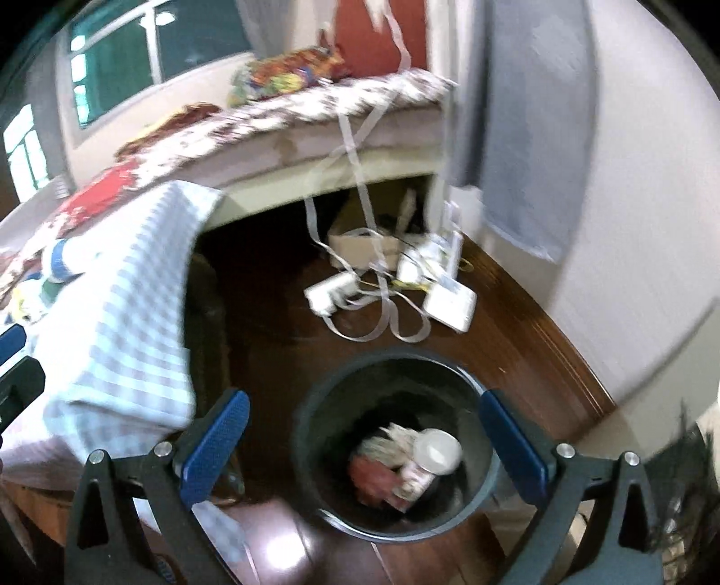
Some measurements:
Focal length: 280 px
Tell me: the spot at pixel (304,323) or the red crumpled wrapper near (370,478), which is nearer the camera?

I'd say the red crumpled wrapper near (370,478).

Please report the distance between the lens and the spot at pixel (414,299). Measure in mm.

About 729mm from the camera.

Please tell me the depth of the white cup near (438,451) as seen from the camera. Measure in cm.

Estimated at 37.1cm.

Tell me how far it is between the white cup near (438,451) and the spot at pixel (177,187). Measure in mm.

About 686mm apart.

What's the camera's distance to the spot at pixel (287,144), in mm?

It's 523mm away.

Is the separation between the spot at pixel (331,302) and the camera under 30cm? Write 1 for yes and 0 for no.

0

